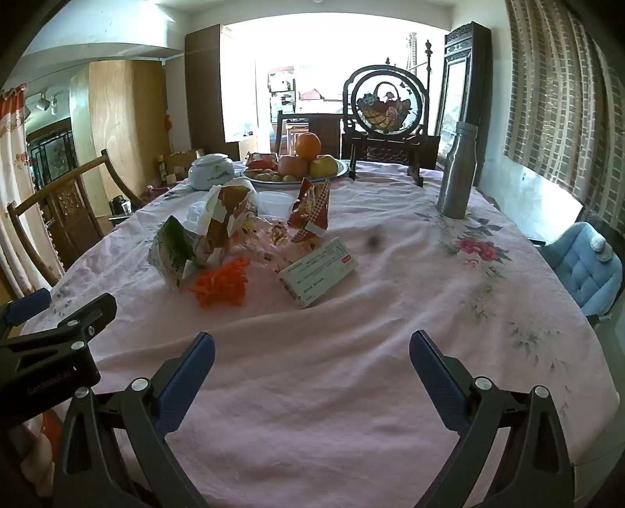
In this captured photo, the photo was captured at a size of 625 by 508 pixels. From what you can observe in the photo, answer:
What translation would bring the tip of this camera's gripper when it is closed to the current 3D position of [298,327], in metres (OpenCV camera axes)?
(-0.016, 0.024, 0.102)

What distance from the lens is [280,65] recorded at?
12.019ft

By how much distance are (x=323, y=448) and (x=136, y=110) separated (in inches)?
101.19

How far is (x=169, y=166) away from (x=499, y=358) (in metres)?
2.667

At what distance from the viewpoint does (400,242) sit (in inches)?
14.30

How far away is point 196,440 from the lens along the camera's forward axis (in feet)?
0.428

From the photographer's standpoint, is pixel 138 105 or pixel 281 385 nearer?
pixel 281 385

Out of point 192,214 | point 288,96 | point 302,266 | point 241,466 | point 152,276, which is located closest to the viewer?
point 241,466

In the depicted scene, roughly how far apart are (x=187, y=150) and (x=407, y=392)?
271.6cm

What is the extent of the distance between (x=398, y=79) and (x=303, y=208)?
54.7cm

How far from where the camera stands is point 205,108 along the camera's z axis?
185.3 centimetres

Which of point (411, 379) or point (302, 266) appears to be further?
point (302, 266)

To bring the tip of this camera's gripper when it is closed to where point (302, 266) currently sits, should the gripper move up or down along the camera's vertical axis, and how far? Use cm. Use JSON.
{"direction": "up", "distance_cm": 3.6}

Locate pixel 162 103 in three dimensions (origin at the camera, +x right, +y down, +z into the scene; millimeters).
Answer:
(-1580, -1693, 1694)

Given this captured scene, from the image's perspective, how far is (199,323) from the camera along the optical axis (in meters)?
0.233

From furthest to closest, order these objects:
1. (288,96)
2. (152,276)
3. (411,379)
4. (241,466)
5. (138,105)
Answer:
(288,96), (138,105), (152,276), (411,379), (241,466)

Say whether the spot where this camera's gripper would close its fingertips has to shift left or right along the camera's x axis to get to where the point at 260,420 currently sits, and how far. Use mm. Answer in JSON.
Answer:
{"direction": "left", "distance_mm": 42}

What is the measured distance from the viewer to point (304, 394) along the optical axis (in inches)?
6.92

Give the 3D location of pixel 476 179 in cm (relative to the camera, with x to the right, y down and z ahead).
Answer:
(126.8, -67.7, 147.3)

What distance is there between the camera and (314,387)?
0.181 meters

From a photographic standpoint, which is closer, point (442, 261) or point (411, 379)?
point (411, 379)

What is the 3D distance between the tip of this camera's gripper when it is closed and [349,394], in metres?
0.086

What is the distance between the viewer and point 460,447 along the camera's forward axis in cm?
4.1

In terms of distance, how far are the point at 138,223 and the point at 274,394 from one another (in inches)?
18.67

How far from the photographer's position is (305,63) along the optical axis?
3.528 m

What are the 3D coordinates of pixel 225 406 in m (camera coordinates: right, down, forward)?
(-0.072, 0.114, 0.162)

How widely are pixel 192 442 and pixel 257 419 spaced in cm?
5.7
